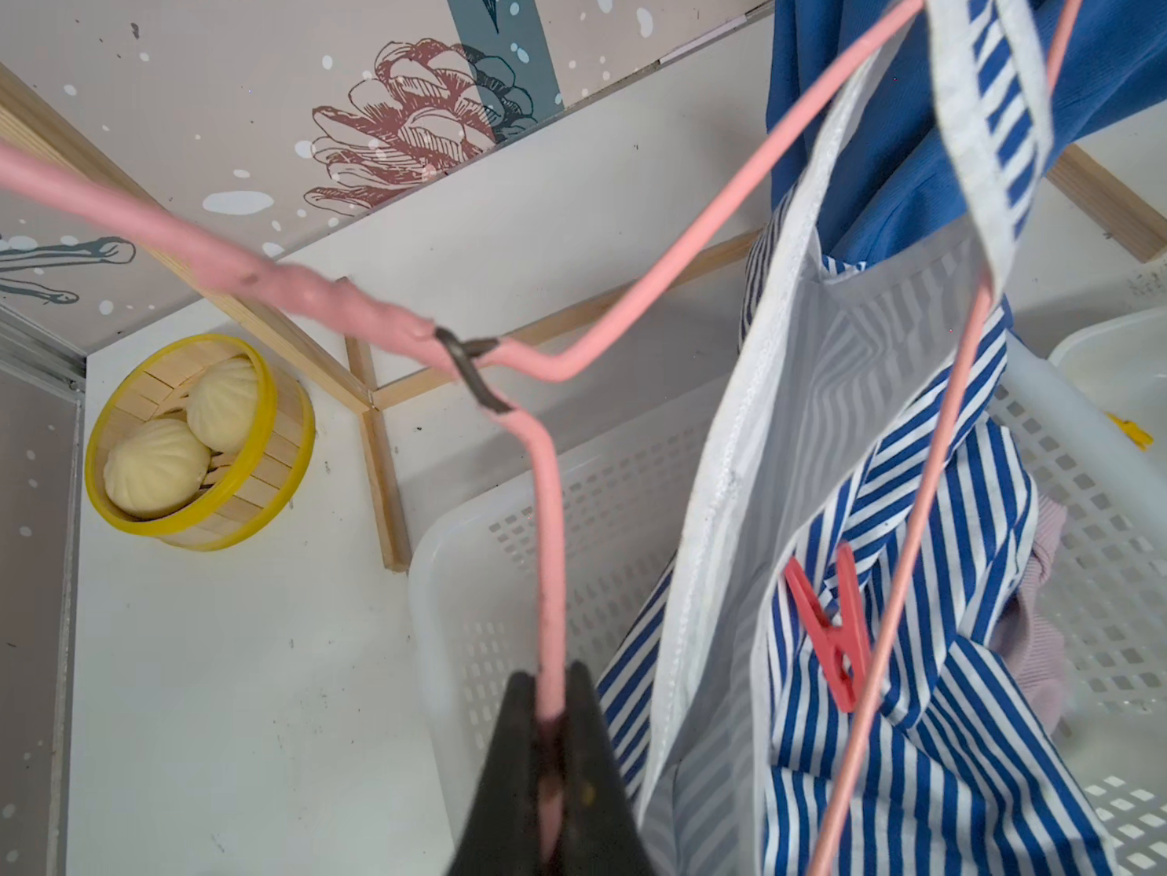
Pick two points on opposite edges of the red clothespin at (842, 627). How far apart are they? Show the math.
Real span ~ 2.5 cm
Edges: (810, 639), (865, 620)
Span in the image = sqrt((865 - 810)**2 + (639 - 620)**2) = 58 px
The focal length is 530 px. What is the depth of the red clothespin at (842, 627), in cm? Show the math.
Distance from the camera = focal length * real span / span in the image = 530 * 2.5 / 58 = 22.8 cm
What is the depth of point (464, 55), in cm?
54.7
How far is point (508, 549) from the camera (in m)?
0.326
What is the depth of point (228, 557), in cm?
43.9
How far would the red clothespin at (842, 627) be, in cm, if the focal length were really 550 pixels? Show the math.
Distance from the camera = focal length * real span / span in the image = 550 * 2.5 / 58 = 23.7 cm
